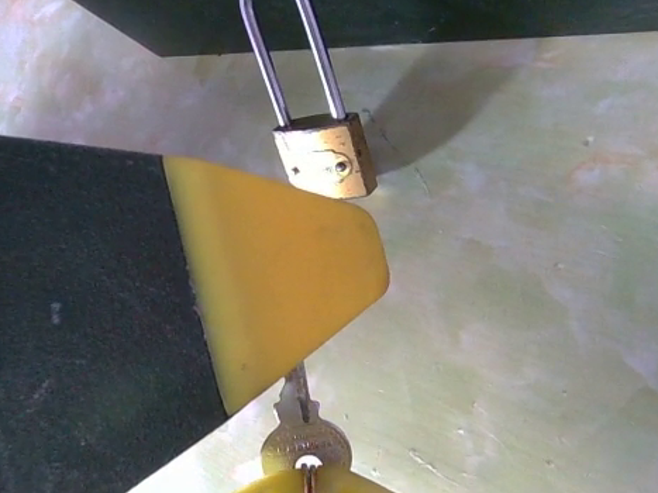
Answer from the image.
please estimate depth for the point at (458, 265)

16.8 cm

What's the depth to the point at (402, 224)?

18.0 cm

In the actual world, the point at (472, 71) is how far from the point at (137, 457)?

15.6 cm

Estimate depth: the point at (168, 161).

7.1 cm

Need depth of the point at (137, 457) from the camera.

6.6 cm

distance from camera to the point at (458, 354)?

16.2 cm

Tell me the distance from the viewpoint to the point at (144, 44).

25.1 cm

